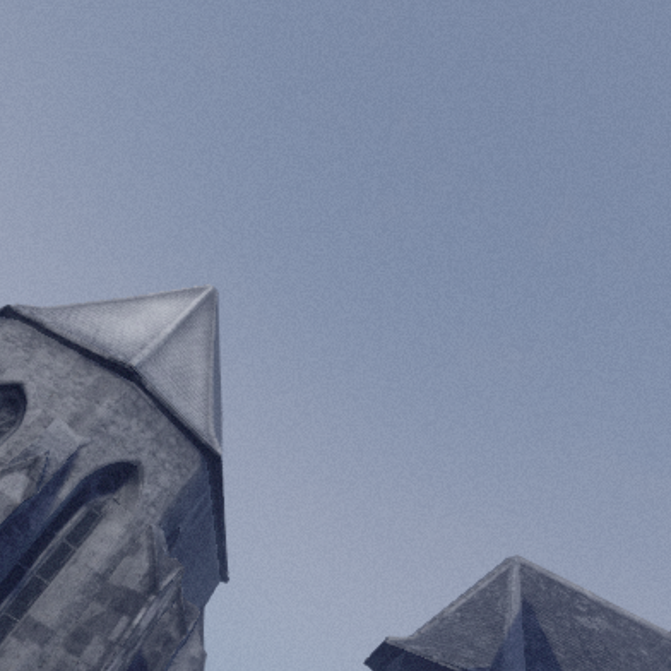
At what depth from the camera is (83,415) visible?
35.8 ft

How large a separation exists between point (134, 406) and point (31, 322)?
8.85 ft

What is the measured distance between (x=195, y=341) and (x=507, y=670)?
36.9 feet

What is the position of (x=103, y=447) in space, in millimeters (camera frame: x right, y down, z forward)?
(-4268, 2063, 10944)

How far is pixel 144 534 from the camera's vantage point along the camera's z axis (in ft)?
37.6

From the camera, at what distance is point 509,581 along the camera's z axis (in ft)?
56.7

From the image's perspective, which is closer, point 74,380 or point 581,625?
point 74,380

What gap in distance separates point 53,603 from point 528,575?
45.0 ft

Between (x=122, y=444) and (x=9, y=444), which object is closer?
(x=9, y=444)

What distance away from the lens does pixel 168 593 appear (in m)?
10.8

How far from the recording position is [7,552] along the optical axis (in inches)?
385

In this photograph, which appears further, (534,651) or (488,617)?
(488,617)

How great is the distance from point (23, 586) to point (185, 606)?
13.8 feet

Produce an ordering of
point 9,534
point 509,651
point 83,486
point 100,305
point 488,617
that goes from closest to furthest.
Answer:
point 9,534 → point 83,486 → point 100,305 → point 509,651 → point 488,617

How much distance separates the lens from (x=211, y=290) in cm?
1634

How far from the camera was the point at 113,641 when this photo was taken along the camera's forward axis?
10098 millimetres

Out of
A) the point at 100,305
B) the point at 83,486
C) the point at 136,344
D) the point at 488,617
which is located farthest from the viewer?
the point at 488,617

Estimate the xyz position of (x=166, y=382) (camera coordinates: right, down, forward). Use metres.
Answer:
(-3.59, 0.98, 12.49)

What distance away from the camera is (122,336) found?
12531 mm

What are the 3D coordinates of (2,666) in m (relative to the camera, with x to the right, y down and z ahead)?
(-5.30, 5.32, 9.83)

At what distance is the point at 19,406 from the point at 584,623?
16.2 meters

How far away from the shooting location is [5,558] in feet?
32.0

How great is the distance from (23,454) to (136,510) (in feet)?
8.76
